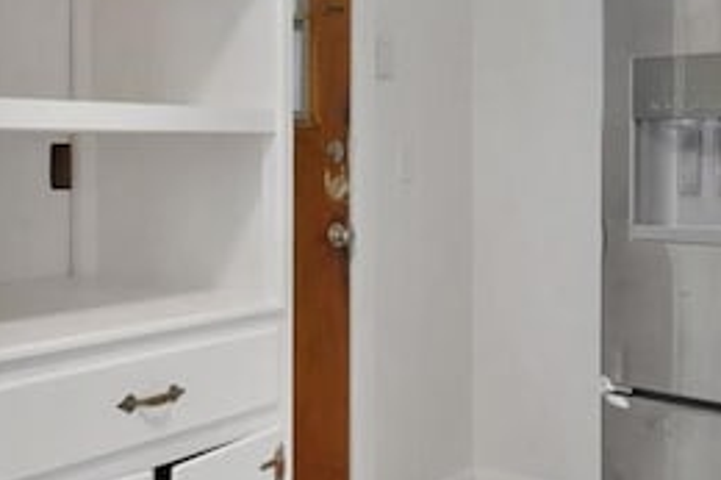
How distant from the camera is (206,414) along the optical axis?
1.79m

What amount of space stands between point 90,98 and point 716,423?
1.50 meters

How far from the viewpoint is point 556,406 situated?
3.41m

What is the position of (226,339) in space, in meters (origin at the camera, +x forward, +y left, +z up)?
(1.82, 0.24, -0.17)

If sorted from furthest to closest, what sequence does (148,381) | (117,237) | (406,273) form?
(406,273) → (117,237) → (148,381)

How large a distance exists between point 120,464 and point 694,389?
1225 millimetres

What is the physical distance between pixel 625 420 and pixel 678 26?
2.92 feet

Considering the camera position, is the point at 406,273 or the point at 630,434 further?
the point at 406,273

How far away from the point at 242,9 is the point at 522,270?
5.94 feet

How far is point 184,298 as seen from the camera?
194 centimetres

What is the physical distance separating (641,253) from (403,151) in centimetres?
114

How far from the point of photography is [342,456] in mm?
3107

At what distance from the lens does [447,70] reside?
11.1ft

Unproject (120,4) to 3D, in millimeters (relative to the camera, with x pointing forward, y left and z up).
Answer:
(2107, 501, 496)

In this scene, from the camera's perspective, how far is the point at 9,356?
148cm

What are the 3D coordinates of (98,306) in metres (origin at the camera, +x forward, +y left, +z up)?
(1.82, 0.46, -0.12)

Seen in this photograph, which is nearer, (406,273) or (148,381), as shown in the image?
(148,381)

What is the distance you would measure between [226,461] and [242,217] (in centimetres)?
45

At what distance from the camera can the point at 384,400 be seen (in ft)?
10.5

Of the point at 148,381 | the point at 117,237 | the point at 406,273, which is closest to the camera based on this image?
the point at 148,381

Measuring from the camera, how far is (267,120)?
6.14ft

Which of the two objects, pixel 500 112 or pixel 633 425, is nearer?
pixel 633 425

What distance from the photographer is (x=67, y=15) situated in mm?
2093
